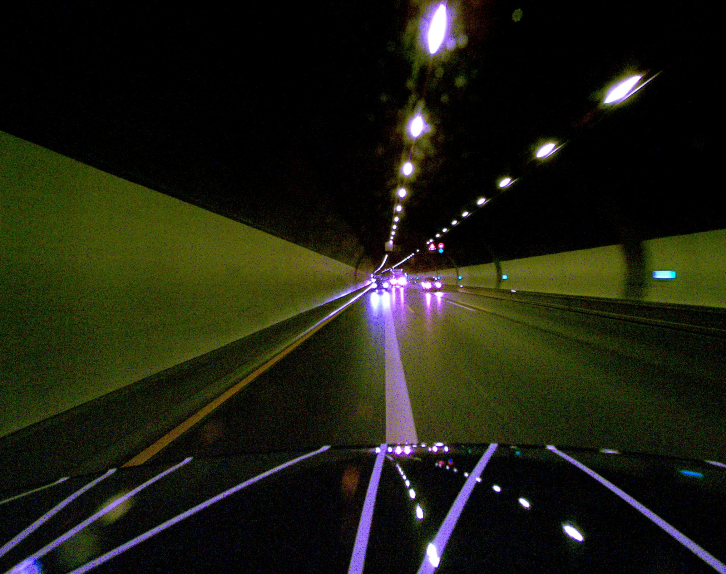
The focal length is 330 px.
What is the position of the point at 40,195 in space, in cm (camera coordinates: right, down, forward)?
(-364, -104, 393)

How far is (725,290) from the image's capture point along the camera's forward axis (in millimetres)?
11318

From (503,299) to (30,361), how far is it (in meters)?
20.2

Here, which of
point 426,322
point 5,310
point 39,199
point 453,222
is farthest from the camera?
point 453,222

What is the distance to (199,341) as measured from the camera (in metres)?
6.79

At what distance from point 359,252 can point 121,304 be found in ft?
110

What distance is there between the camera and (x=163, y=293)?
19.8 feet

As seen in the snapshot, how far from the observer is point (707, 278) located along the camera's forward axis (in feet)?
39.6

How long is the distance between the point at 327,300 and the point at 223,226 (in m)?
13.2

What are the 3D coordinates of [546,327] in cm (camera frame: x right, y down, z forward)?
(577, 126, 985)

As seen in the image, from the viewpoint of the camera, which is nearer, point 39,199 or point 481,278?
point 39,199

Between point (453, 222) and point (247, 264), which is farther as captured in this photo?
point (453, 222)

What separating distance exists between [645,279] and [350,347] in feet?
52.6

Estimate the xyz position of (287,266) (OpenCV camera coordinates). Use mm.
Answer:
(-2990, -834, 13334)

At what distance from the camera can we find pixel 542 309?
14.7m

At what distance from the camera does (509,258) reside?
31.8m

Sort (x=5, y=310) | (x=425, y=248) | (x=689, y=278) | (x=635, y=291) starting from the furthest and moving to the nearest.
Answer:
1. (x=425, y=248)
2. (x=635, y=291)
3. (x=689, y=278)
4. (x=5, y=310)

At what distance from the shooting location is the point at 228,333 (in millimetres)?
7998

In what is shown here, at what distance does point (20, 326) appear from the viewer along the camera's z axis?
378 cm

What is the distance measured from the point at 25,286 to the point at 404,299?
70.9 ft

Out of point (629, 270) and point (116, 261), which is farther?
point (629, 270)

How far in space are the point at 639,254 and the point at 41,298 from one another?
2096cm

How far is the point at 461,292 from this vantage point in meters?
31.0
